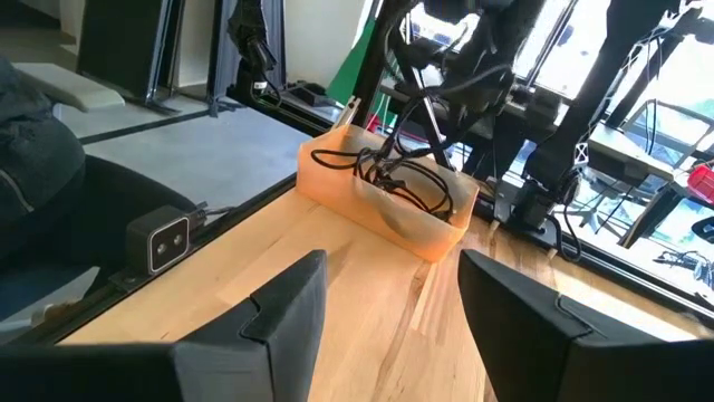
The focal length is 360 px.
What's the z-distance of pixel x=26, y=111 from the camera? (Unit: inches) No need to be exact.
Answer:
about 18 inches
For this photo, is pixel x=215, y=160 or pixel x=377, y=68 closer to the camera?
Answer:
pixel x=377, y=68
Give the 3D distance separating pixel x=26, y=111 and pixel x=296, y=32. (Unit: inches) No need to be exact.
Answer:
about 132 inches
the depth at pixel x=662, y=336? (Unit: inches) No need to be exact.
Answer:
about 21 inches
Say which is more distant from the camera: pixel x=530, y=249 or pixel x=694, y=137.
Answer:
pixel x=694, y=137
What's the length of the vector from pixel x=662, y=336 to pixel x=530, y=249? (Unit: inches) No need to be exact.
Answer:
about 8 inches
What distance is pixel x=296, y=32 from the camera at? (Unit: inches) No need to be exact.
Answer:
about 136 inches
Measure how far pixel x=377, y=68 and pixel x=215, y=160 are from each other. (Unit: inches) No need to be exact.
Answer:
about 76 inches
